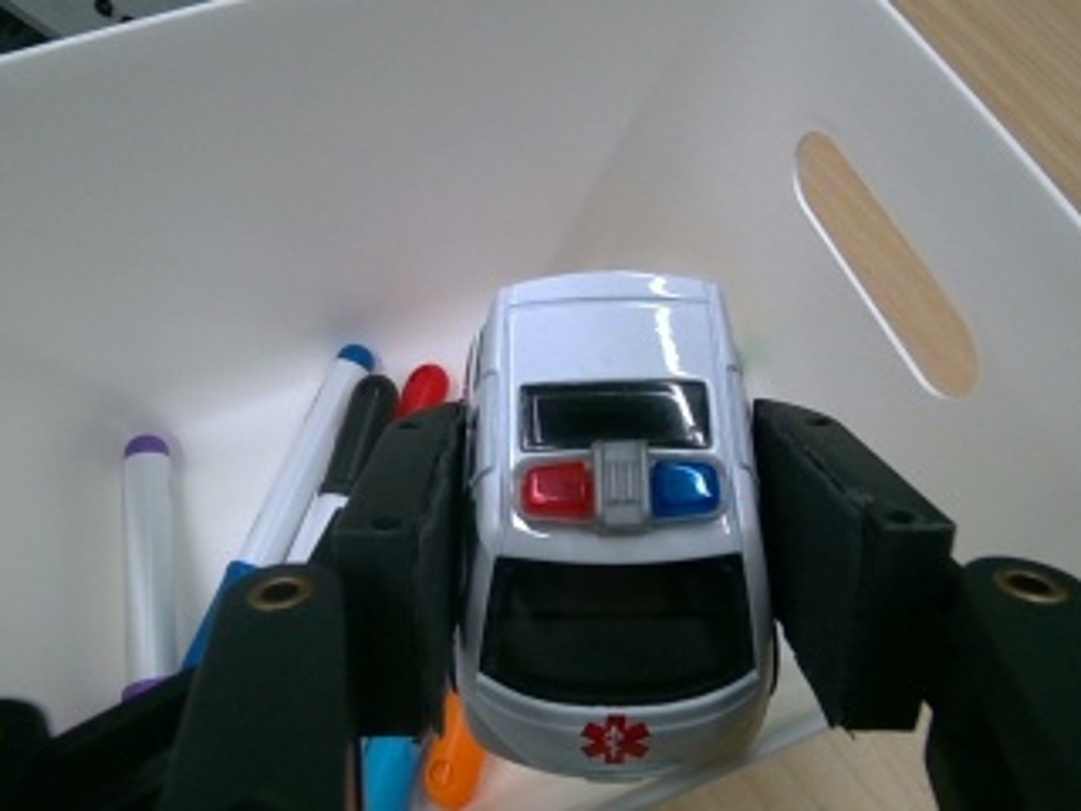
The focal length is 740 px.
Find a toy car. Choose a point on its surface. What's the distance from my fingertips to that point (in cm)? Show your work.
Where the fingertips would meet: pixel (600, 448), depth ≈ 11.2 cm
Toy car: pixel (616, 650), depth ≈ 8.1 cm
Forward = object depth - fingertip depth = 8.1 - 11.2 = -3.1 cm
Right of the fingertips ≈ -0.1 cm
Down from the fingertips ≈ 2.1 cm
Total distance = sqrt(forward^2 + right^2 + down^2) = sqrt((-3.1)^2 + (-0.1)^2 + 2.1^2) = 3.7 cm
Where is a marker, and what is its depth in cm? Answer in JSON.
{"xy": [302, 471], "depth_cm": 25.5}
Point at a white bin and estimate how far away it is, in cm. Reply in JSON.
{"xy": [184, 197], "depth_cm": 20.1}
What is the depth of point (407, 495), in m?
0.080
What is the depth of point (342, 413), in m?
0.265
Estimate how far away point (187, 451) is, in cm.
26.9
